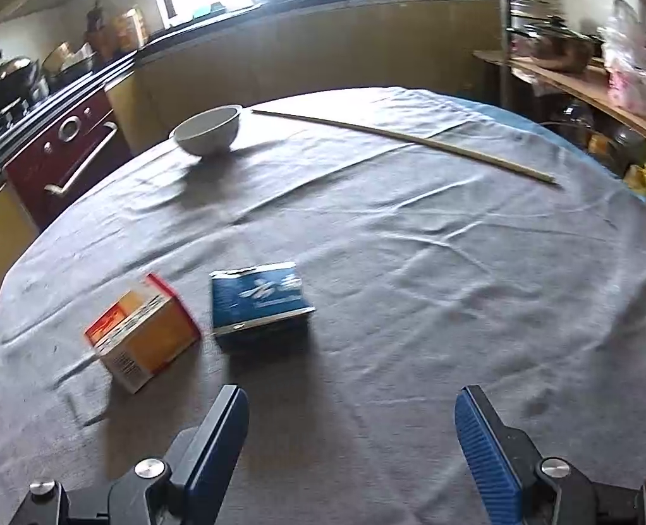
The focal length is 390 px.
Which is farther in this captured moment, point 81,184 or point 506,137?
point 81,184

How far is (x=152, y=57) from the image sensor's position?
1310 millimetres

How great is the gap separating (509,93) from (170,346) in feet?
3.606

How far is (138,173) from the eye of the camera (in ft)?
2.046

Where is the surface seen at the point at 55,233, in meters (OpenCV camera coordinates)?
(-0.454, -0.058, 0.544)

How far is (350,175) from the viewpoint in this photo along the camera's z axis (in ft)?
1.478

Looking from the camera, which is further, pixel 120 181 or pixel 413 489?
pixel 120 181

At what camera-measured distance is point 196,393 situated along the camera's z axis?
0.267 m

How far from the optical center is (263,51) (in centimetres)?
136.7

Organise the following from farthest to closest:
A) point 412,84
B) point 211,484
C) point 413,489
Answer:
point 412,84
point 413,489
point 211,484

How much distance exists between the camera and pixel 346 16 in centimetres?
130.7

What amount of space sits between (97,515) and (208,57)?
1.615 m

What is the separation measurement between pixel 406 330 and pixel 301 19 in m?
1.447

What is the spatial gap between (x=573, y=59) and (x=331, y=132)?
0.704 m

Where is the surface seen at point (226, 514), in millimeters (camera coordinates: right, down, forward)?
(-62, 152, 195)

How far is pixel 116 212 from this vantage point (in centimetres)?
52.8

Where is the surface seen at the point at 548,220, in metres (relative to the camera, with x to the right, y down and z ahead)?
(0.219, -0.045, 0.331)

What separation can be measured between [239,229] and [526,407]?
32.4 cm

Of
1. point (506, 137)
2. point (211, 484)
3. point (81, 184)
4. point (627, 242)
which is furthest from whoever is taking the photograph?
point (81, 184)

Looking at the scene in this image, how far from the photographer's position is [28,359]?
1.090 ft

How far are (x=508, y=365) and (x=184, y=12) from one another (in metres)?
2.253

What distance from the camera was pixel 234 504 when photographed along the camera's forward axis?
20.0 cm
